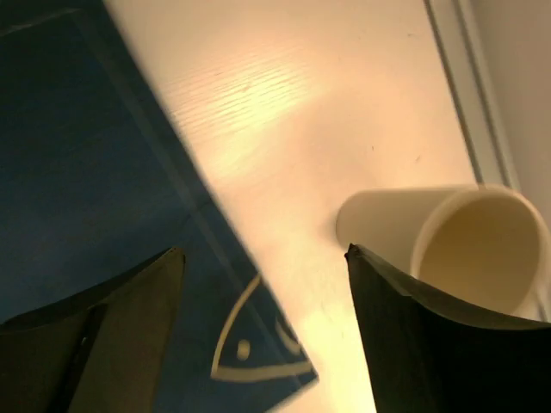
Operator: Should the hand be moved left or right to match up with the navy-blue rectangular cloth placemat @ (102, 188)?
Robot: Left
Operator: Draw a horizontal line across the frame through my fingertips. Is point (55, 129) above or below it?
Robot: Above
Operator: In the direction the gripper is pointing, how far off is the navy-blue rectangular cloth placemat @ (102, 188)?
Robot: About 8.5 cm
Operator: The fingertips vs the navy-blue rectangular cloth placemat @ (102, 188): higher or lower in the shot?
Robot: Lower
